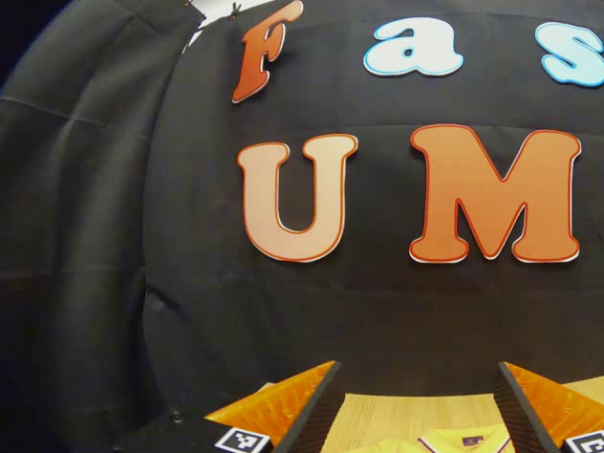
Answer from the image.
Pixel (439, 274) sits 22.3in from the camera.
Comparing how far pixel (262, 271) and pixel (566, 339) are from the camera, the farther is pixel (262, 271).
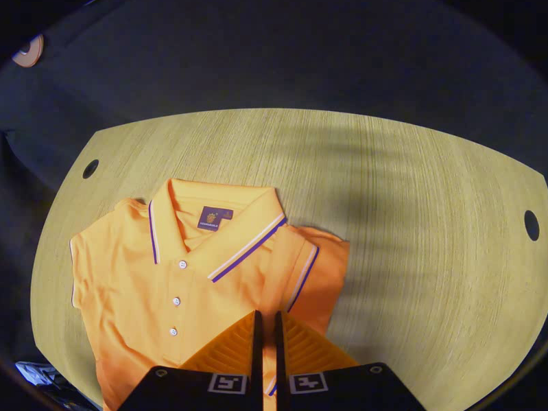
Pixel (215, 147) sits 11.8in from the camera.
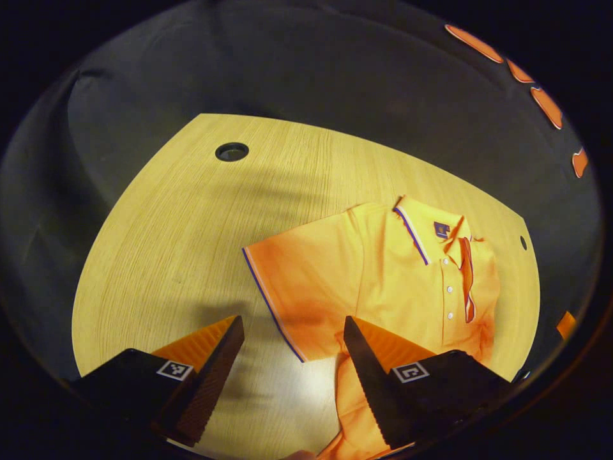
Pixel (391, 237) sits 10.0in from the camera.
